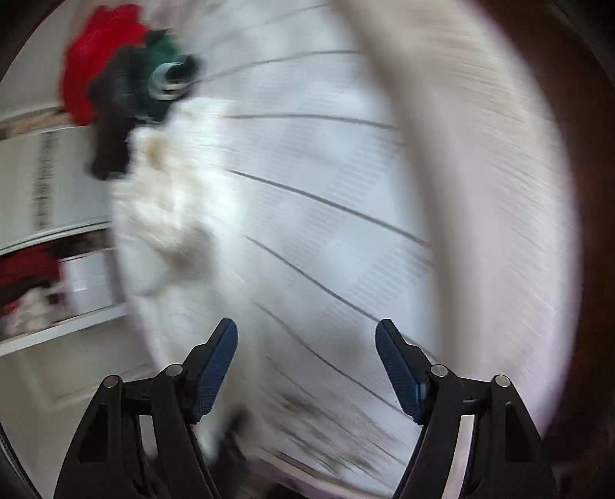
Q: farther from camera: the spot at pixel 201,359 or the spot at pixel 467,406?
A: The spot at pixel 201,359 is further.
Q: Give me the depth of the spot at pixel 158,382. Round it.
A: Somewhere near 0.06 meters.
